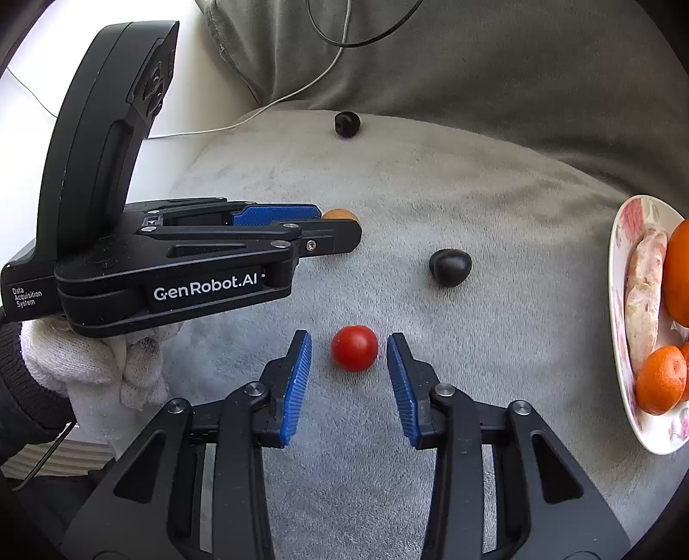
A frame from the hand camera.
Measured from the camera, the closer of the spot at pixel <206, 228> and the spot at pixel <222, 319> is the spot at pixel <206, 228>.
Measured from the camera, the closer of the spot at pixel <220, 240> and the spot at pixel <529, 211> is the spot at pixel <220, 240>.
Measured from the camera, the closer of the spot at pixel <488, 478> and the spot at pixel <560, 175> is the spot at pixel <488, 478>.
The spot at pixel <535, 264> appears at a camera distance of 13.2 cm.
